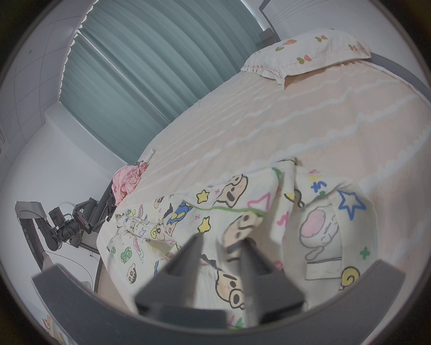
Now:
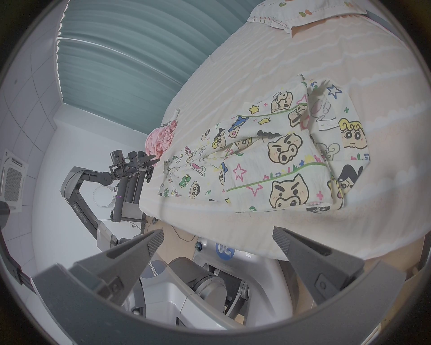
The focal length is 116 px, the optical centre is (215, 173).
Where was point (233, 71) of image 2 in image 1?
[210, 124]
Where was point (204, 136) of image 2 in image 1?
[156, 203]
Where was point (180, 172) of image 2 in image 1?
[125, 239]
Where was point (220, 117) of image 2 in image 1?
[178, 185]
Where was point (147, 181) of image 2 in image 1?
[107, 219]
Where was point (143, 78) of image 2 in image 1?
[134, 106]
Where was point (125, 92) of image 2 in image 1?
[115, 115]
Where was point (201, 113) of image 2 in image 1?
[166, 168]
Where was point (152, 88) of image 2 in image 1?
[141, 118]
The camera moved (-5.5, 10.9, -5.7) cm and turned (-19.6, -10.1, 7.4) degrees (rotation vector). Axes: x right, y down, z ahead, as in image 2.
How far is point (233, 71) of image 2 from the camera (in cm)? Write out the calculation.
Same point in image 1: (210, 124)
Lens distortion: too large to triangulate
Depth ≈ 36.2 cm
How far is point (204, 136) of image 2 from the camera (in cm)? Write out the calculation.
Same point in image 1: (156, 203)
Lens distortion: too large to triangulate
Depth ≈ 34.7 cm
